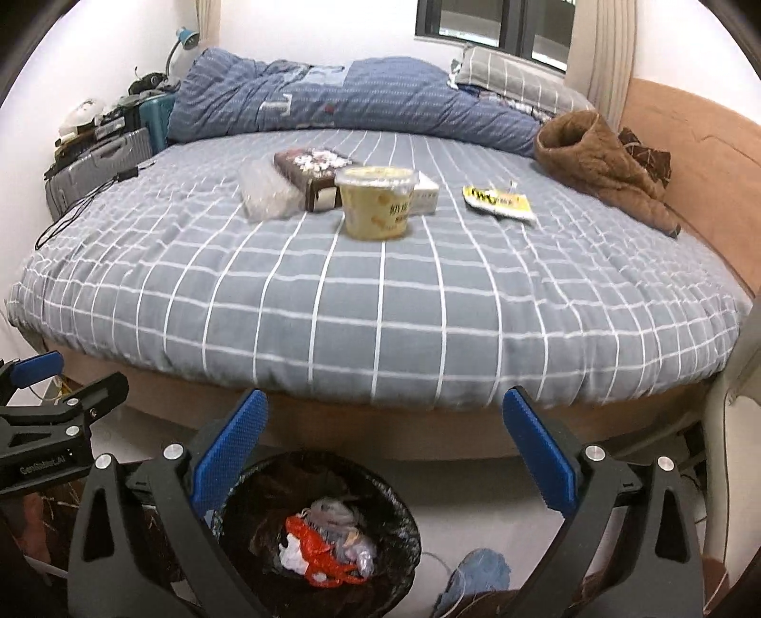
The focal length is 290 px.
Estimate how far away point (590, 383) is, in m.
0.222
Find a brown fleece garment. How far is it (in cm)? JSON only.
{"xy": [577, 147], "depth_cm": 54.8}
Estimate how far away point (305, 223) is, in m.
0.317
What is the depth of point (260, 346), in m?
0.211
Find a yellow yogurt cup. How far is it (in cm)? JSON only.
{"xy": [376, 196], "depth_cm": 25.3}
